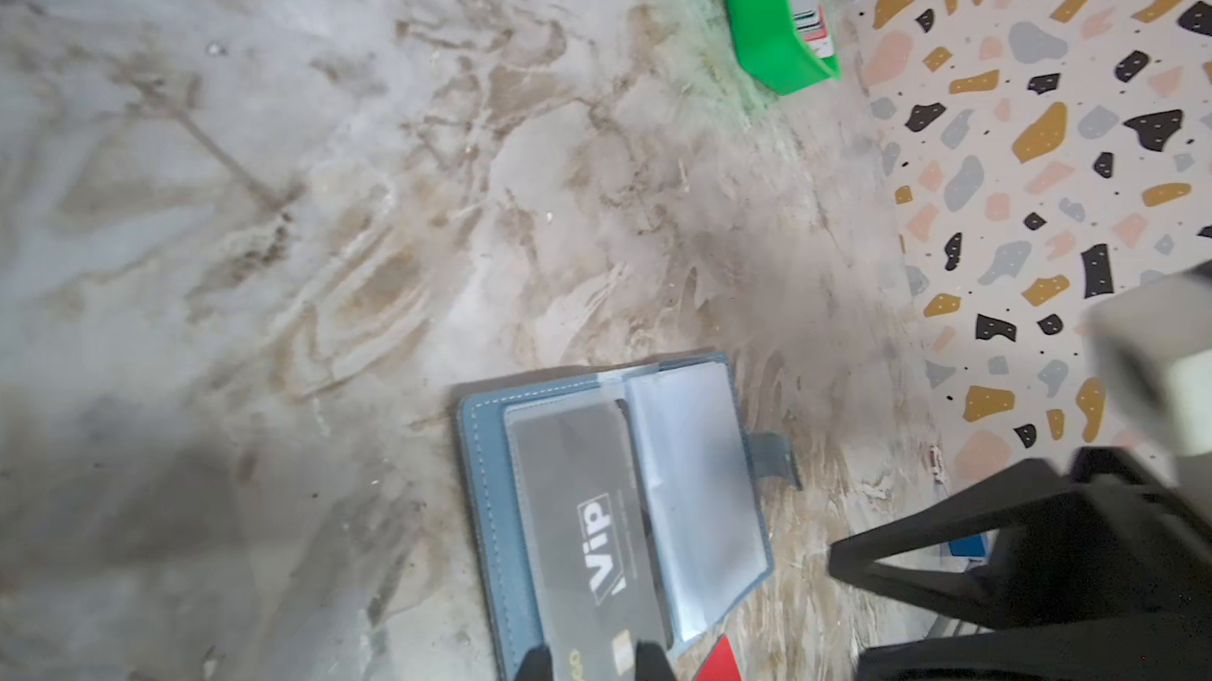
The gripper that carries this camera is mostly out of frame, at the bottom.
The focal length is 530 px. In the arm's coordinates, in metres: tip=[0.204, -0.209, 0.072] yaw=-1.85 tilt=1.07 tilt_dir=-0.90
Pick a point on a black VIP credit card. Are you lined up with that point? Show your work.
Black VIP credit card: pixel (568, 445)
Where the gripper would land if lowered vertically: (422, 644)
Offset right in the picture ≈ 0.039 m
Offset up in the picture ≈ 0.051 m
Picture right, in the arm's axes = (cos(yaw), sin(yaw)) = (cos(-1.85), sin(-1.85)) = (-0.276, -0.961)
Picture up, in the arm's axes = (-sin(yaw), cos(yaw)) = (0.961, -0.276)
Move = offset right × picture right + offset up × picture up = 0.039 × (-0.276, -0.961) + 0.051 × (0.961, -0.276) = (0.038, -0.052) m
Target = tip + move = (0.204, -0.209) + (0.038, -0.052) = (0.242, -0.261) m
Length of the move = √(0.038² + (-0.052)²) = 0.064 m
Lined up (within 0.02 m)? 0.064 ≥ 0.02, so no
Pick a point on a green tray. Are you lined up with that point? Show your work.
Green tray: pixel (773, 52)
Where the gripper would land if lowered vertically: (422, 644)
Offset right in the picture ≈ 0.198 m
Offset up in the picture ≈ 0.315 m
Picture right, in the arm's axes = (cos(yaw), sin(yaw)) = (cos(-1.85), sin(-1.85)) = (-0.276, -0.961)
Picture up, in the arm's axes = (-sin(yaw), cos(yaw)) = (0.961, -0.276)
Move = offset right × picture right + offset up × picture up = 0.198 × (-0.276, -0.961) + 0.315 × (0.961, -0.276) = (0.248, -0.277) m
Target = tip + move = (0.204, -0.209) + (0.248, -0.277) = (0.452, -0.486) m
Length of the move = √(0.248² + (-0.277)²) = 0.372 m
Lined up (within 0.02 m)? 0.372 ≥ 0.02, so no
